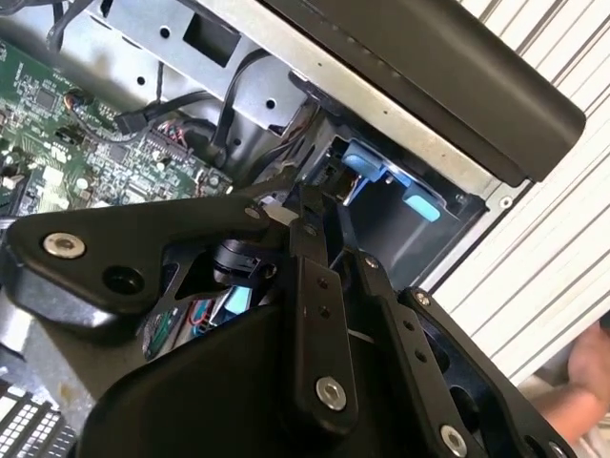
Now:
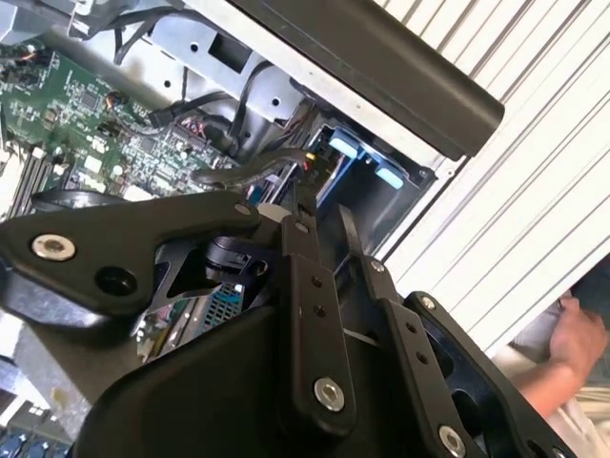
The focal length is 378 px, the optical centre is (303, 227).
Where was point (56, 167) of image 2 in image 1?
[5, 180]
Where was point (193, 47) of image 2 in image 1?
[164, 32]
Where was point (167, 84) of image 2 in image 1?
[140, 81]
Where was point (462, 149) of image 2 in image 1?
[526, 172]
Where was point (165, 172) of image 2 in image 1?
[139, 185]
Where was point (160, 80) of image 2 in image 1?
[132, 76]
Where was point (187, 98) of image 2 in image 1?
[163, 98]
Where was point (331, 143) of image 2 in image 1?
[344, 161]
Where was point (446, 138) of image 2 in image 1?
[506, 158]
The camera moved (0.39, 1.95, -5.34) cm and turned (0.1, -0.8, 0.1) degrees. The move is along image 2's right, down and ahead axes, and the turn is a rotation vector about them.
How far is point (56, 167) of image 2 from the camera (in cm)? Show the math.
In image 1: (5, 180)
Lens distortion: small
With the camera's turn undone = (5, 180) rotated by (-0.1, 0.8, -0.1) degrees = (13, 182)
Disparity in x = 13 - 56 = -43 px
Pixels from centre = 13 - 303 = -290 px
Depth = (focal length * move right - pixels from centre * move ahead) / disparity = (378 * 0.39 - (-290) * (-5.34)) / (-43) = (147.42 - 1548.6) / (-43) = -1401.18 / (-43) = 32.6 cm
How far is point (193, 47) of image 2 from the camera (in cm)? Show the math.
In image 1: (164, 32)
Lens distortion: small
With the camera's turn undone = (164, 32) rotated by (-0.1, 0.8, -0.1) degrees = (170, 34)
Disparity in x = 170 - 193 = -23 px
Pixels from centre = 170 - 303 = -133 px
Depth = (focal length * move right - pixels from centre * move ahead) / disparity = (378 * 0.39 - (-133) * (-5.34)) / (-23) = (147.42 - 710.22) / (-23) = -562.8 / (-23) = 24.5 cm
